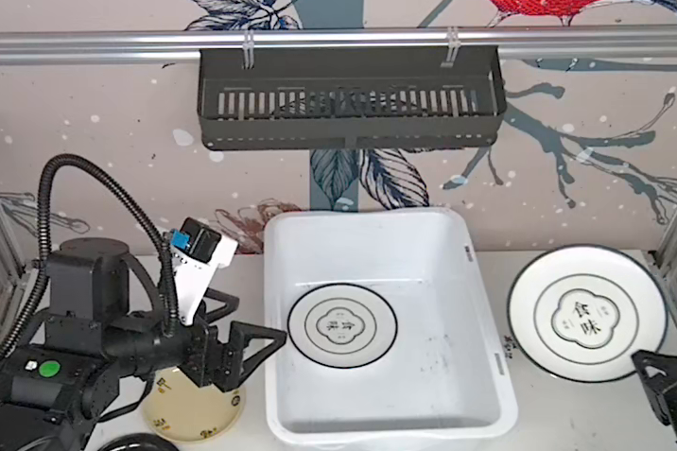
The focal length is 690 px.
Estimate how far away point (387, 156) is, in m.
1.127
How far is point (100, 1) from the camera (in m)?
0.918
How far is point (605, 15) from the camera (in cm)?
93.9
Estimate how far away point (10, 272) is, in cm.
125.7
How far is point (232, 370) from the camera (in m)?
0.642
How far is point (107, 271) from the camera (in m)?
0.569
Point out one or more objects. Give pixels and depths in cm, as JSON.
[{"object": "black hanging wire basket", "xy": [303, 98], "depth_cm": 108.0}]
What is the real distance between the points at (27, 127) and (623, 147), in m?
0.945
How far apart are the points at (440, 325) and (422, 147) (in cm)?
29.3
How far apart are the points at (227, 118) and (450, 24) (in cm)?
33.0
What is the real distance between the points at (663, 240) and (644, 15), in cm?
43.9
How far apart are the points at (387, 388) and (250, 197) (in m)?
0.401
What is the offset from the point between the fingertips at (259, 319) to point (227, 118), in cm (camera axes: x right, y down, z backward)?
-5.9, -27.6, -21.8
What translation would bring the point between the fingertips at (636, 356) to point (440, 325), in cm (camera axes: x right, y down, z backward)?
-16.2, -3.3, -33.2
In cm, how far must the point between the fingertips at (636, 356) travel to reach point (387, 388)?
37.5
